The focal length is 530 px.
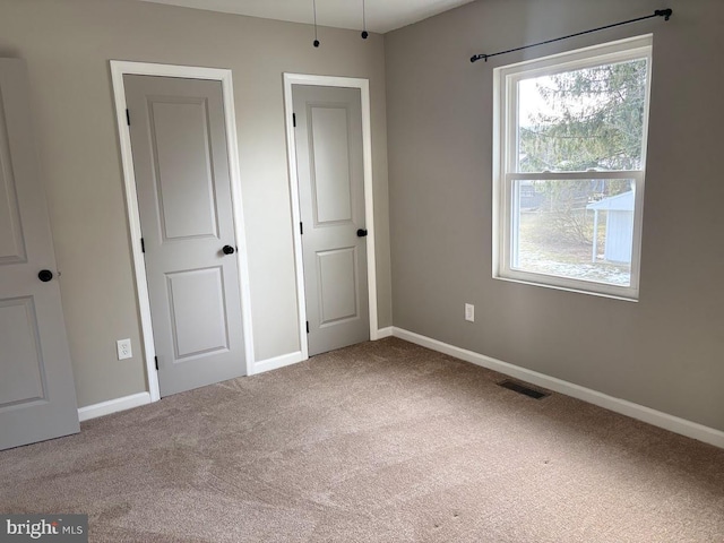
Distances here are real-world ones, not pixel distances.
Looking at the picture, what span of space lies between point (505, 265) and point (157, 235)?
228 cm

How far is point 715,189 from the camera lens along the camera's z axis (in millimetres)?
2477

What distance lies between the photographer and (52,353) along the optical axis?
2.96 meters

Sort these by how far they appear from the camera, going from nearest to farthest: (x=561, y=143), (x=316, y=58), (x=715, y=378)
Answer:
(x=715, y=378) < (x=561, y=143) < (x=316, y=58)

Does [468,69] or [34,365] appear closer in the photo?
[34,365]

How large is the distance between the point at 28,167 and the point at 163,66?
3.30ft

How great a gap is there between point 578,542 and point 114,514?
1900 millimetres

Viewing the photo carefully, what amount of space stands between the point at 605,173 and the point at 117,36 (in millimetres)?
2900

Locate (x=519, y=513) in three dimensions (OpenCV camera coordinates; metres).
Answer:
(0.65, 0.99, 2.19)

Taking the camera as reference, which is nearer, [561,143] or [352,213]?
[561,143]

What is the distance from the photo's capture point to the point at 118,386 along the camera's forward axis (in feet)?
11.0

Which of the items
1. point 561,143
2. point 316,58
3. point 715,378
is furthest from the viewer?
point 316,58

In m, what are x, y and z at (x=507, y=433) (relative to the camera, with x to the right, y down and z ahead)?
(0.78, 0.87, 2.85)

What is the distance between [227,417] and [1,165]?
1825 mm

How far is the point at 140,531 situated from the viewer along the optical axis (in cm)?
217

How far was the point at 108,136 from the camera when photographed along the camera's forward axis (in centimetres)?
314

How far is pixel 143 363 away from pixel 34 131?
1.49 m

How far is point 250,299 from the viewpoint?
12.4 feet

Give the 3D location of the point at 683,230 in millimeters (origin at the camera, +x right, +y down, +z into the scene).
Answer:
(1576, -202, 2609)

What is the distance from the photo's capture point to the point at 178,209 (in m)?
3.43

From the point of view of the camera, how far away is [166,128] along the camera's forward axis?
3322 mm

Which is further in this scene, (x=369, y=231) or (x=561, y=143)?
(x=369, y=231)

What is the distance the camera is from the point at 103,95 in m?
3.10
